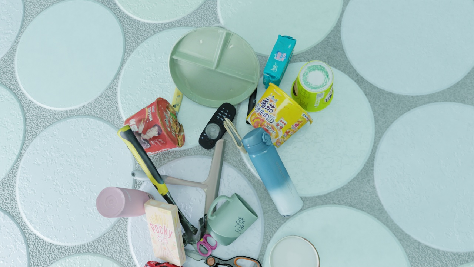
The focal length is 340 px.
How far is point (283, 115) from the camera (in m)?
0.779
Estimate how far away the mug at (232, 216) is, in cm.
81.3
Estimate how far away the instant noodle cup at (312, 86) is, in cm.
83.7
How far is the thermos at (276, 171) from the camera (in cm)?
78.7
